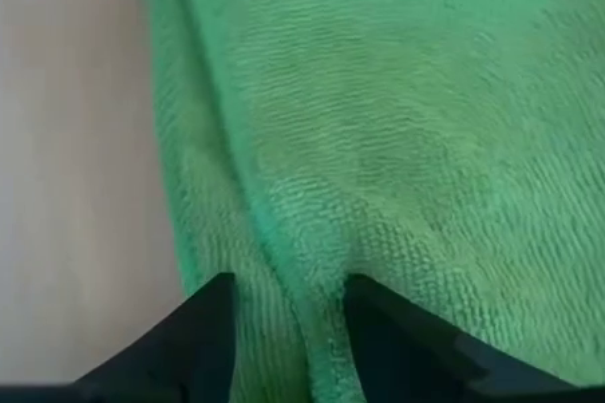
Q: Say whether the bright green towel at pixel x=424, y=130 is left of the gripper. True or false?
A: false
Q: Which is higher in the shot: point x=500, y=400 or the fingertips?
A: the fingertips
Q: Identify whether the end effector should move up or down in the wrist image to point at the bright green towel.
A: up
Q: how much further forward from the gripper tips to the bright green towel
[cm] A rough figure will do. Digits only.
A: 2
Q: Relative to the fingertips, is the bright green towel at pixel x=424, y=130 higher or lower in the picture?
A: higher
